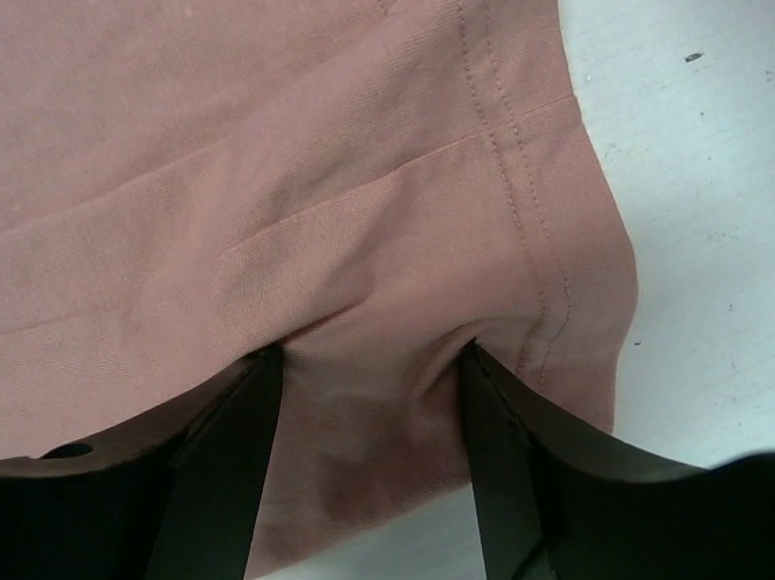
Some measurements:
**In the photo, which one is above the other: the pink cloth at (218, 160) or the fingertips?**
the pink cloth at (218, 160)

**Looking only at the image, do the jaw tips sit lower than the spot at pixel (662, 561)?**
no

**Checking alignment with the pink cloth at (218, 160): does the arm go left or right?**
left

